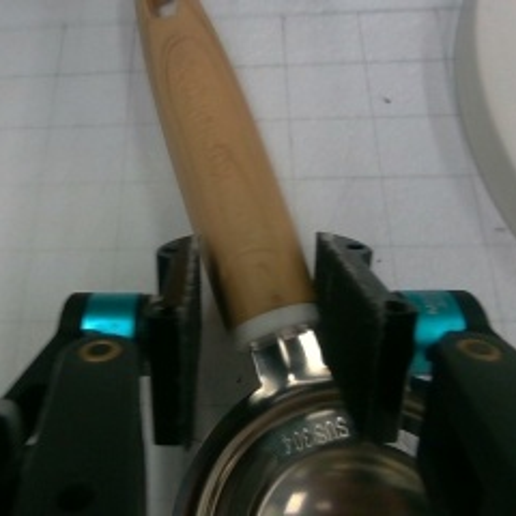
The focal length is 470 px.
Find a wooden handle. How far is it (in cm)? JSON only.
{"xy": [228, 183], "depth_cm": 10.7}
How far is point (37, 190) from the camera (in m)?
0.132
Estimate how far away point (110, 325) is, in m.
0.073
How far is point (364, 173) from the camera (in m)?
0.126
